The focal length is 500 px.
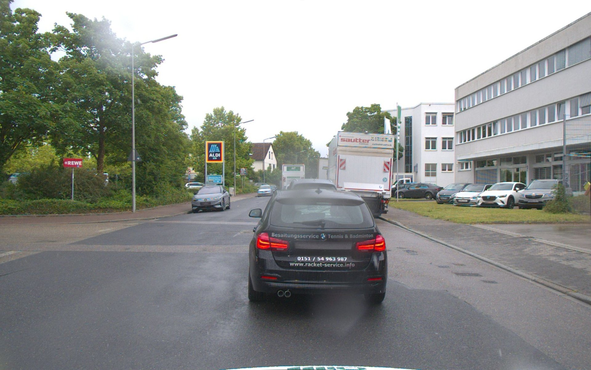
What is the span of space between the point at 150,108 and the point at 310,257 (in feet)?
80.3

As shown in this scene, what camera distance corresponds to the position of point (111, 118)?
26.5 meters

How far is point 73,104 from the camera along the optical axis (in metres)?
24.3

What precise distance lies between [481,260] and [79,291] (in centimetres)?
821

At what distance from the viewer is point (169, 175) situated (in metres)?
34.0

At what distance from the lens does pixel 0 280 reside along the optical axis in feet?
25.7

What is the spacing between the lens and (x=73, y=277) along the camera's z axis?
27.0ft

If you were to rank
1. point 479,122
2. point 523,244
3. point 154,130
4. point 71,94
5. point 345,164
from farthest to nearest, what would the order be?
point 479,122
point 154,130
point 71,94
point 345,164
point 523,244

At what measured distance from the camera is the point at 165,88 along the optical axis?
99.4 feet

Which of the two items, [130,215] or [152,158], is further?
[152,158]

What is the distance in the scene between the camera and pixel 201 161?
68.4 m

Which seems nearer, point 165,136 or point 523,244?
point 523,244

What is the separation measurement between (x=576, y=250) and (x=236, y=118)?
204ft

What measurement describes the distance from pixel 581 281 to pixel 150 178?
27058mm

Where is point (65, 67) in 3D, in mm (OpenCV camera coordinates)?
(-12595, -5834, 26653)

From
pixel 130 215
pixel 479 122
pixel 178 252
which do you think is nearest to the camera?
pixel 178 252

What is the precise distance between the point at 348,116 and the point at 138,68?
52.7 meters

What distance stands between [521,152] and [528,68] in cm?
729

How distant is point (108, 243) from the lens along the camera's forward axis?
499 inches

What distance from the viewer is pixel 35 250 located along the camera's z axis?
11272mm

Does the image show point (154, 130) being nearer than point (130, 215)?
No

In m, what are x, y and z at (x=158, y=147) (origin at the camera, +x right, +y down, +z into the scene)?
(-9.73, -2.23, 33.98)

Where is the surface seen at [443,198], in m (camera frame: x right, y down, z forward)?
(9.62, 1.06, 33.34)
